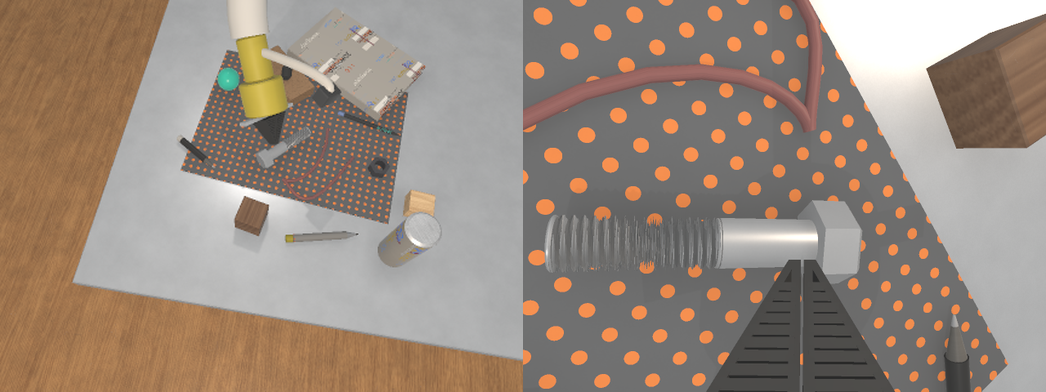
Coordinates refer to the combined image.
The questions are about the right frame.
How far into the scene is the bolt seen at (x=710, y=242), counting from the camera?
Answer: 14.8 cm.
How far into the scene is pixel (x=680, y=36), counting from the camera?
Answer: 15.9 cm.
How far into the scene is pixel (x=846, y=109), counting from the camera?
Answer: 18.5 cm.
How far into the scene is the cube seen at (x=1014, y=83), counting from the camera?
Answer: 16.1 cm.
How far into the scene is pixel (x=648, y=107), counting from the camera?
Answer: 15.9 cm.
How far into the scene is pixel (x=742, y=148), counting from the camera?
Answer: 17.2 cm.
